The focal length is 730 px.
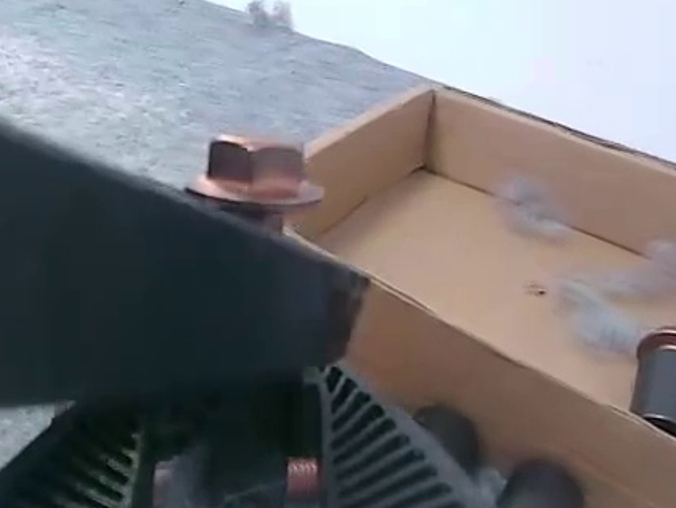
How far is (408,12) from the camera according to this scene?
479mm

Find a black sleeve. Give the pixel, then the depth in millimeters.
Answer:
(241, 446), 116 millimeters

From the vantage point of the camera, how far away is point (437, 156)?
0.351 metres

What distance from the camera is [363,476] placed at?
9.8 centimetres

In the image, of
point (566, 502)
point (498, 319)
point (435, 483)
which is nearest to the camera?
point (435, 483)

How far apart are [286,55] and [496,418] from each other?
31.4 cm

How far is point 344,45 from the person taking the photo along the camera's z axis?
0.502 meters

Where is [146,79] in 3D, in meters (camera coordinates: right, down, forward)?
(-0.106, -0.097, 0.392)

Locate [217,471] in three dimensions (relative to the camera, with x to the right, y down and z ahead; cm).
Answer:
(-1.9, 3.4, 11.4)

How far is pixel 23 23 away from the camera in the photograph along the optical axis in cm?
43.0

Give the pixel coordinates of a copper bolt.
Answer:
[256, 174]

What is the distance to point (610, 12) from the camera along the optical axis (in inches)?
16.56

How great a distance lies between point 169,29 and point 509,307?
299 mm

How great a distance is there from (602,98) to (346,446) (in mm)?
394

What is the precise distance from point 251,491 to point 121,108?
0.283m

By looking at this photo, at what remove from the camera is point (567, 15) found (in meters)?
0.432

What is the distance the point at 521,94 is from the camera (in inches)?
18.38

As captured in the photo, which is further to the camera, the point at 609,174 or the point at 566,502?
the point at 609,174

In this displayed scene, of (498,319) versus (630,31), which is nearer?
(498,319)
